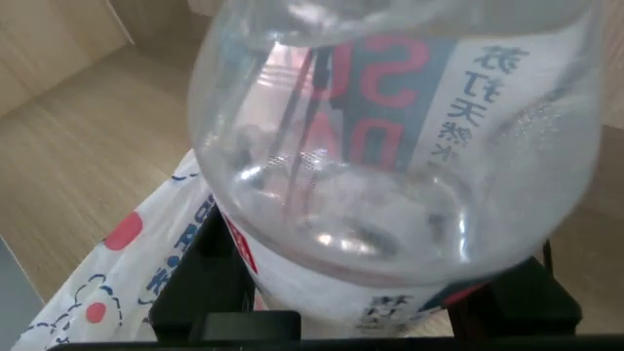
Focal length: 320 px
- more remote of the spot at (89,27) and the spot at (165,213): the spot at (89,27)
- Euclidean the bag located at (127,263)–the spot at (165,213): 3.9 cm
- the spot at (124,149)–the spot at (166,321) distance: 42.9 cm
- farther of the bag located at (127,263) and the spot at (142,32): the spot at (142,32)
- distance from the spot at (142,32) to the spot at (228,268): 67.0 cm
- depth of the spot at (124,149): 42.7 cm
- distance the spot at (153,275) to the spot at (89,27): 54.1 cm
